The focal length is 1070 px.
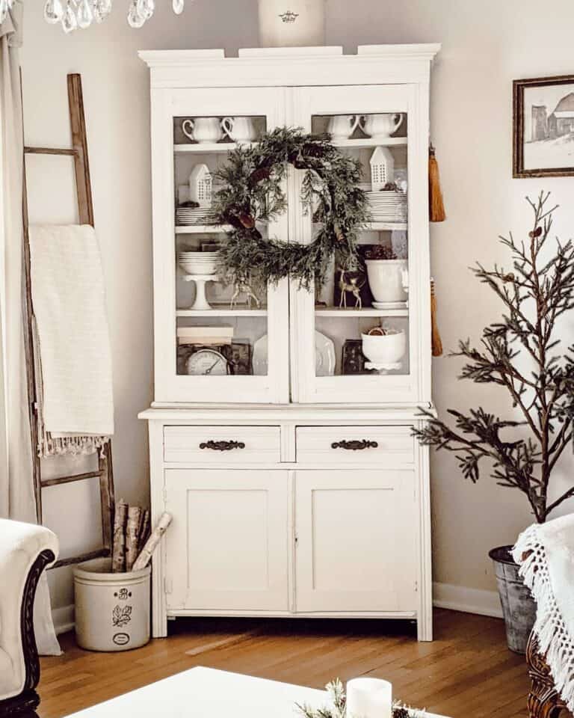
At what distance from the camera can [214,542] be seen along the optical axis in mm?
4004

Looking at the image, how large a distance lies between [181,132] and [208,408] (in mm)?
1065

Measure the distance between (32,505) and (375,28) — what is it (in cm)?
237

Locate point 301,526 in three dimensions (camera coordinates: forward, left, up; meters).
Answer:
(3.98, -0.05, -0.62)

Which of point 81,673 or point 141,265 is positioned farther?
point 141,265

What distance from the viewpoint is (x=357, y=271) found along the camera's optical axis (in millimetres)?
4109

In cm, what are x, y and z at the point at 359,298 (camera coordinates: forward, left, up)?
(412, -28, 23)

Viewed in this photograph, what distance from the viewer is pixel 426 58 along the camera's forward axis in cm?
398

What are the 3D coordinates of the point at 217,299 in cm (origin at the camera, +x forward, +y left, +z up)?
(415, 27, 23)

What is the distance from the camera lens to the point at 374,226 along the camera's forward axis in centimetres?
407

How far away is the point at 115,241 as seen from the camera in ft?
14.1

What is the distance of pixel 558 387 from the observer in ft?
12.1

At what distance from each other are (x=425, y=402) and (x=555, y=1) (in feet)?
5.24

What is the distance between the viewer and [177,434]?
4000 mm

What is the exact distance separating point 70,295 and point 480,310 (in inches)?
63.4

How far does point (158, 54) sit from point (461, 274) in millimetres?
1466

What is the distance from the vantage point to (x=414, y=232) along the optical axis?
4031 millimetres

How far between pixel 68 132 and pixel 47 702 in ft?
6.85

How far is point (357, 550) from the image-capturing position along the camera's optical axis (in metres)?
3.97
